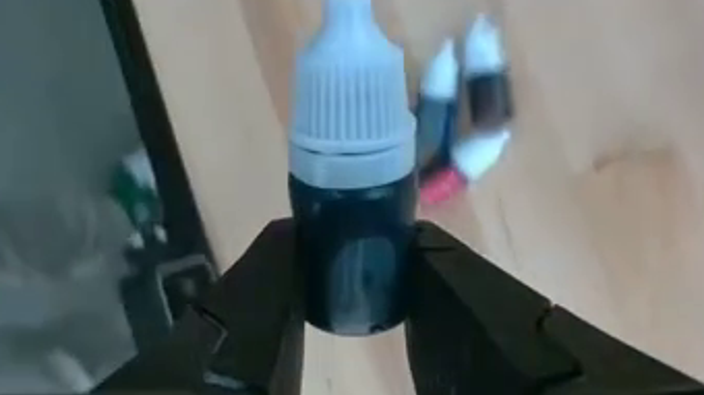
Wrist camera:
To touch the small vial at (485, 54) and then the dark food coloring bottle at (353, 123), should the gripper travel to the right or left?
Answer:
Left
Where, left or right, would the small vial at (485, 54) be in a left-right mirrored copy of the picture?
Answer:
Left
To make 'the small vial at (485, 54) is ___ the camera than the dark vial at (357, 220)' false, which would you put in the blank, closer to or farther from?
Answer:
Closer to
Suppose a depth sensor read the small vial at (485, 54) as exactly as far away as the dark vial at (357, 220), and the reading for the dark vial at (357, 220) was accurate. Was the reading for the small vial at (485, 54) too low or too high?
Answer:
Too low
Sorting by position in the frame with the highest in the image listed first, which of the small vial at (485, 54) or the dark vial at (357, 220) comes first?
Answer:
The small vial
